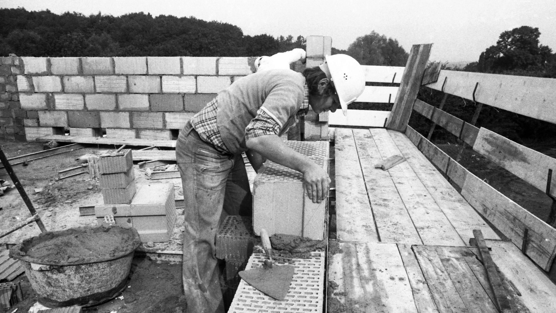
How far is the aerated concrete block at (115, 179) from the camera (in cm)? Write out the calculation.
Edges: (100, 184), (134, 176)
Actual size ≈ 38.3 cm
Size in the image = √((134 - 100)² + (184 - 176)²) = 35 px
Focal length ≈ 340 px
Distance from the camera = focal length × actual size / size in the image = 340 × 38.3 / 35 = 372.1 cm
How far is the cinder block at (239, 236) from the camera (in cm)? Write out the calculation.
Edges: (236, 215), (236, 261)
Actual size ≈ 28.5 cm
Size in the image = 261 - 215 = 46 px
Distance from the camera = focal length × actual size / size in the image = 340 × 28.5 / 46 = 210.7 cm
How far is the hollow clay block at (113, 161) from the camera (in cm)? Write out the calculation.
Edges: (98, 164), (132, 160)
Actual size ≈ 37.2 cm
Size in the image = √((132 - 98)² + (164 - 160)²) = 34 px
Distance from the camera = focal length × actual size / size in the image = 340 × 37.2 / 34 = 372.0 cm
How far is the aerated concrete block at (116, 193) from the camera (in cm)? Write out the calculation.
Edges: (103, 199), (136, 190)
Actual size ≈ 37.5 cm
Size in the image = √((136 - 103)² + (199 - 190)²) = 34 px
Distance from the camera = focal length × actual size / size in the image = 340 × 37.5 / 34 = 375.0 cm
